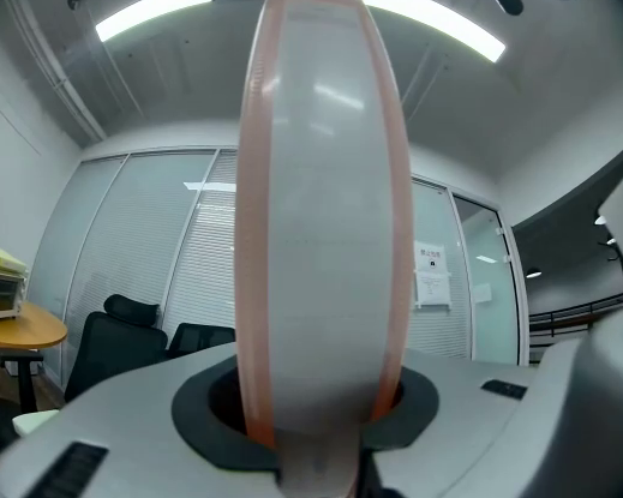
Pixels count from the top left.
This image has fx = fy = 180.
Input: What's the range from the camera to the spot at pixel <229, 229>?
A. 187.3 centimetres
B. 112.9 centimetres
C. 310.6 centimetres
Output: B
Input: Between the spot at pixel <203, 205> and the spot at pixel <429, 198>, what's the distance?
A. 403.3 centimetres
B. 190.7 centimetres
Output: B
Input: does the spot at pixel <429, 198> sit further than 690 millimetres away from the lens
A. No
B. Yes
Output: B
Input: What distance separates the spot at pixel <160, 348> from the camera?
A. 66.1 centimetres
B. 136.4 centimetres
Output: A
